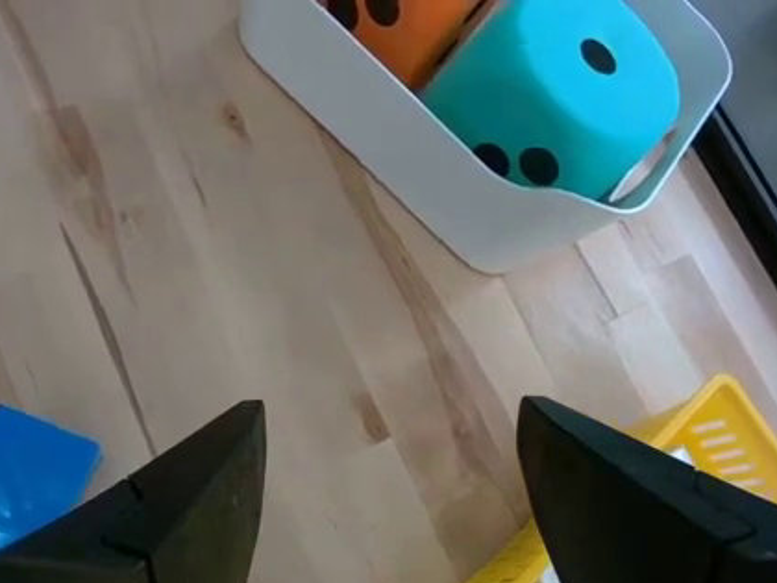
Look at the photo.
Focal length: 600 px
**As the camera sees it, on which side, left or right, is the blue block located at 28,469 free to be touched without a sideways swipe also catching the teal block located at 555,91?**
Left.

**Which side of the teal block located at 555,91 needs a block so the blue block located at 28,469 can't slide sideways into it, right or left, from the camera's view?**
Left.

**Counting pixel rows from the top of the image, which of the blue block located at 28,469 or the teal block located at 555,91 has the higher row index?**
The blue block.

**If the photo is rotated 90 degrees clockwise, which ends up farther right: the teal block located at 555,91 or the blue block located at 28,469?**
The teal block.

